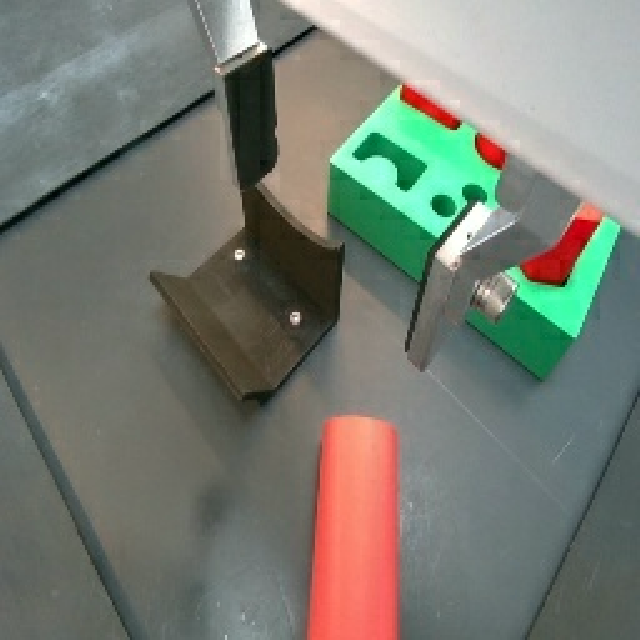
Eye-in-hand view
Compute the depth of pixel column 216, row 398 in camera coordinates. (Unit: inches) 12.3 inches
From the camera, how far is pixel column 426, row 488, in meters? 0.283 meters
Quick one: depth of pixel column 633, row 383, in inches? 12.5 inches
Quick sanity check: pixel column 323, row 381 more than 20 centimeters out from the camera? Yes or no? Yes
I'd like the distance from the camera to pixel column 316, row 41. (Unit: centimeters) 54.4 centimeters
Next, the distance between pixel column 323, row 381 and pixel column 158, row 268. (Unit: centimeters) 18.0 centimeters
